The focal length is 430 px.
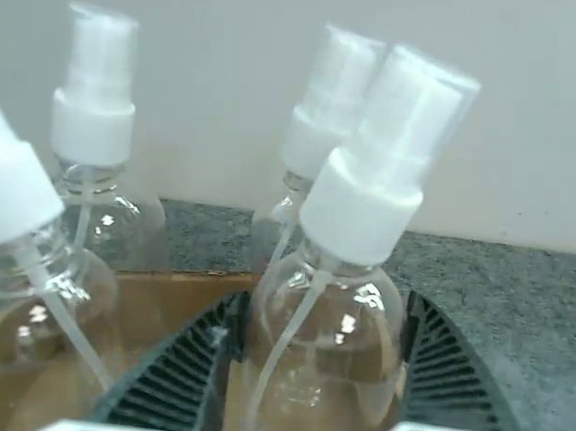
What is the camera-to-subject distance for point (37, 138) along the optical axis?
0.335 m

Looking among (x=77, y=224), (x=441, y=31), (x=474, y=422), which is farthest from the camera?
(x=441, y=31)

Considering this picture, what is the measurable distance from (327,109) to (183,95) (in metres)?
0.201

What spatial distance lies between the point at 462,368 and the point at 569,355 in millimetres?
168

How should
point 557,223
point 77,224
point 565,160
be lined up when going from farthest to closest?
point 557,223 → point 565,160 → point 77,224

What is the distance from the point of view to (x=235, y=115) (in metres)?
0.299

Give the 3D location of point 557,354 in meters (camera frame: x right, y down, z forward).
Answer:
(0.137, 0.071, 0.215)

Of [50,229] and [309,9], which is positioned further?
[309,9]

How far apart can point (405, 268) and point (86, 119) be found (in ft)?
0.679

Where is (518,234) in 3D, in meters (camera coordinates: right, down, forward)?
(0.164, 0.014, 0.303)

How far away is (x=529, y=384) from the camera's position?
19.8 cm

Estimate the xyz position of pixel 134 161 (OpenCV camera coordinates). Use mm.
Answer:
(-117, -41, 330)

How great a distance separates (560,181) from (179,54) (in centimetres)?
26.4

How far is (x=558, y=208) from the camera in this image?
0.289m

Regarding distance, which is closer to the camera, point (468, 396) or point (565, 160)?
point (468, 396)

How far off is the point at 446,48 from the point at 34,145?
0.305 metres

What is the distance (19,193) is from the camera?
0.089 meters

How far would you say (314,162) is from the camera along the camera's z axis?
4.99 inches

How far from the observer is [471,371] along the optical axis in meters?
0.090

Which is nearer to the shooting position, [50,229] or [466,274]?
[50,229]

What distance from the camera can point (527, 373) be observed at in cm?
20.3

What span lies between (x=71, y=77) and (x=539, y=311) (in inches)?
10.02

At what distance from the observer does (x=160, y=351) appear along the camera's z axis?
9.6 cm
